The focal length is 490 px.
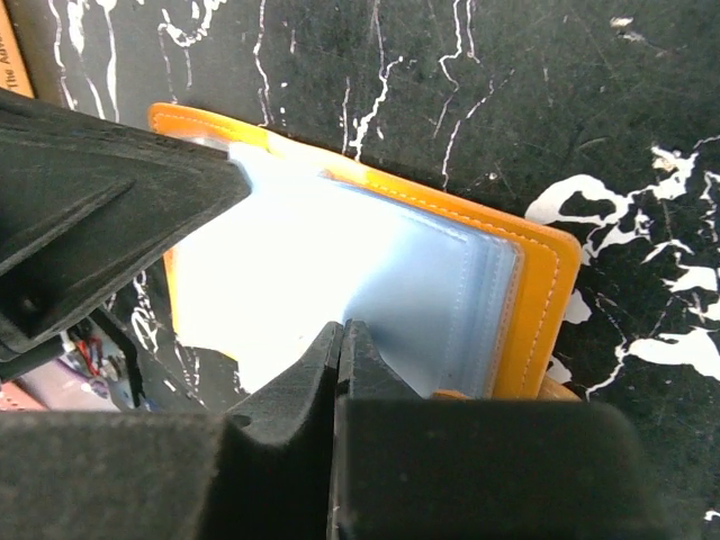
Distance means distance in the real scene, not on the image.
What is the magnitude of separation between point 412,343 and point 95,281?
9.5cm

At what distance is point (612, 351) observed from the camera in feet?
0.36

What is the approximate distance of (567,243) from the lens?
0.341 feet

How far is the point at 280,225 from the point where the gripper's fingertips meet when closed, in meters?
0.04

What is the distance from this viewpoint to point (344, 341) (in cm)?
12.4

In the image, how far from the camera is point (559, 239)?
10.5 cm

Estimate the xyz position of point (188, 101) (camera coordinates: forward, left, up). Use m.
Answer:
(0.178, 0.062, 0.061)

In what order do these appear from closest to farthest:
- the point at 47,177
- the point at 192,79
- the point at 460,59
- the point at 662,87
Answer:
the point at 662,87, the point at 460,59, the point at 47,177, the point at 192,79

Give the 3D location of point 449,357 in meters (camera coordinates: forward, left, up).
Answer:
(0.131, -0.024, -0.023)

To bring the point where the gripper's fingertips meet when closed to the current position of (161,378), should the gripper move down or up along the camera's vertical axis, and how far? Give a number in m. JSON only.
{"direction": "down", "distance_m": 0.052}

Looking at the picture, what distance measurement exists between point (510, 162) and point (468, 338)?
4.5cm

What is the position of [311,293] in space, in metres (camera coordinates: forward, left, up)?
(0.160, 0.016, -0.008)

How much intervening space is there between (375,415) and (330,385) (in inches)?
2.47

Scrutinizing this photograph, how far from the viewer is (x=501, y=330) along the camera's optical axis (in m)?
0.12

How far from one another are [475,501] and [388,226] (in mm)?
105

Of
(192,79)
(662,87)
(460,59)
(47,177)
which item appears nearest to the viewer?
(662,87)

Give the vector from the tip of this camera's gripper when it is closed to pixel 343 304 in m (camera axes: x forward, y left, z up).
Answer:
(0.003, 0.000, 0.008)

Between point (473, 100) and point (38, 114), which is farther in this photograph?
point (38, 114)

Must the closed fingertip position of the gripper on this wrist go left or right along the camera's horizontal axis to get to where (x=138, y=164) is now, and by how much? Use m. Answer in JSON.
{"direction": "left", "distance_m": 0.057}

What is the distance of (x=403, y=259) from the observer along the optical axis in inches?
5.17

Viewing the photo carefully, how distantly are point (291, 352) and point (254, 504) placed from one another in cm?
13.2

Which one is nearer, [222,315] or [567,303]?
[567,303]

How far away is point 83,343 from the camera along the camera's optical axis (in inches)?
15.20

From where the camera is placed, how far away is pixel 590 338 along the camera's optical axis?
0.11m

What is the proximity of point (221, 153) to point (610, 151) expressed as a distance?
111 mm

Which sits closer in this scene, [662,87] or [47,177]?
[662,87]

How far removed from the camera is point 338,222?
0.466ft
